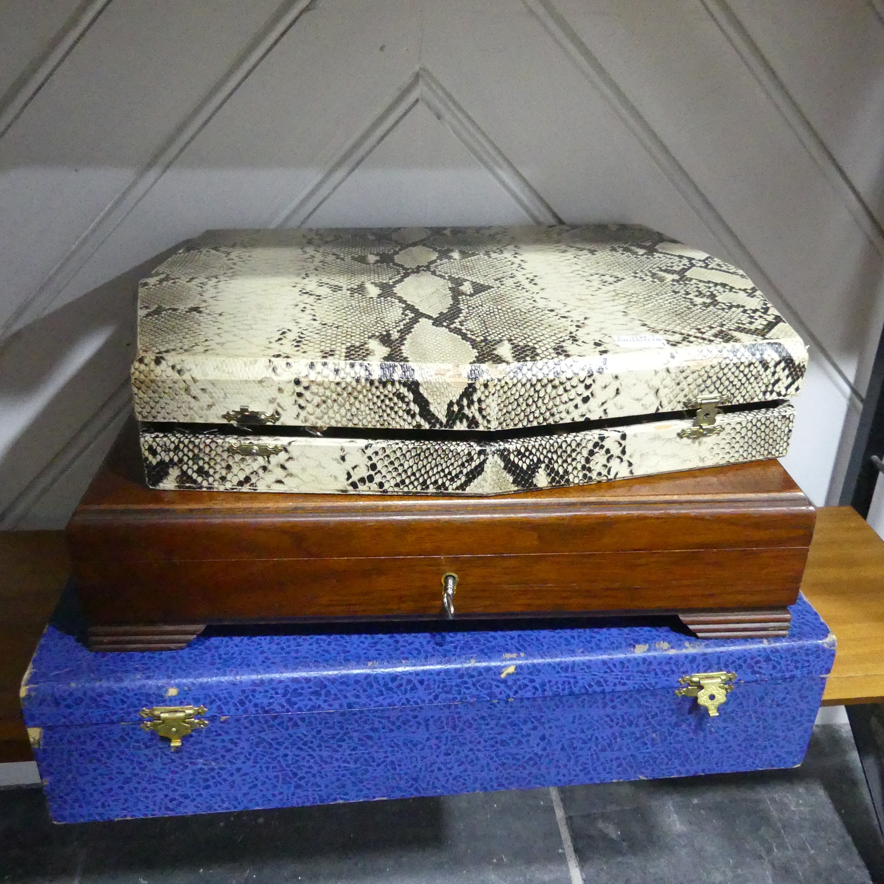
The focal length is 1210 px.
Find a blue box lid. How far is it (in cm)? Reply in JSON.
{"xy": [399, 671], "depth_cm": 69.5}
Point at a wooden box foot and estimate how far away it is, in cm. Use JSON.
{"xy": [738, 623], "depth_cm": 71.0}
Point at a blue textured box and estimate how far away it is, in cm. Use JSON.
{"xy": [412, 715], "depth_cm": 71.2}
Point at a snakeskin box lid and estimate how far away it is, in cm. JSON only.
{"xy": [450, 331], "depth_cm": 66.7}
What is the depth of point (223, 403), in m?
0.632
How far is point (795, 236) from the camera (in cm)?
87.3
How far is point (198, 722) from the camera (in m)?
0.697
